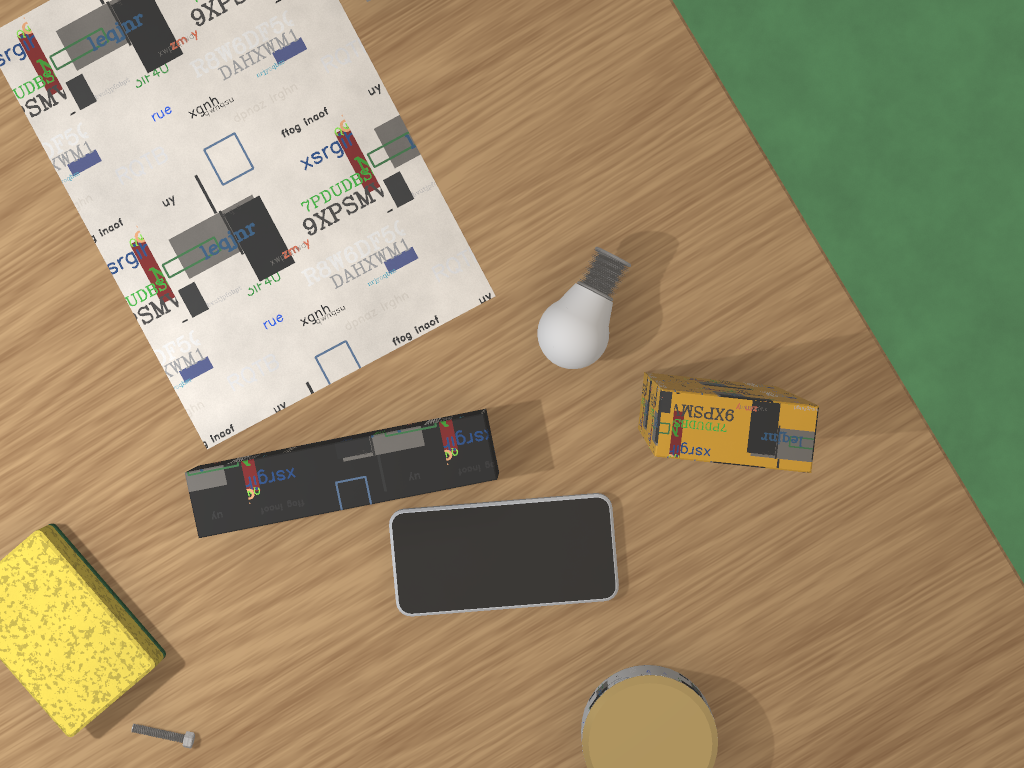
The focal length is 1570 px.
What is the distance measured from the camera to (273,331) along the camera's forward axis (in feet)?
3.30

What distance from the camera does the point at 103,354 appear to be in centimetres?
100.8

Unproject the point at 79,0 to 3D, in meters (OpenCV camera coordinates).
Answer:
(-0.273, -0.242, 0.994)

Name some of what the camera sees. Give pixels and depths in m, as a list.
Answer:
- phone (504, 554): 1.002 m

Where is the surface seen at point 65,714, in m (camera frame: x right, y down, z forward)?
(-0.281, 0.208, 0.992)

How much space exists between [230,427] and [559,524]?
220 mm

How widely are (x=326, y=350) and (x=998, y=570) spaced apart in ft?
1.48

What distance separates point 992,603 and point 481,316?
374 millimetres

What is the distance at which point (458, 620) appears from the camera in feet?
3.33

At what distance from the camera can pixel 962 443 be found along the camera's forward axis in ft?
5.38

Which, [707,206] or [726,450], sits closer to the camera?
[726,450]

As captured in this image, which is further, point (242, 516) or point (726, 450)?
point (242, 516)

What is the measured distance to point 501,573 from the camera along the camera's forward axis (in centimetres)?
100.3

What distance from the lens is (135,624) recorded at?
1008 mm

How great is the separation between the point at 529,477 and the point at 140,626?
0.881 feet

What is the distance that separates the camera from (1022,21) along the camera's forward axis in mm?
1610

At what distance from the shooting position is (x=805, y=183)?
1.63m
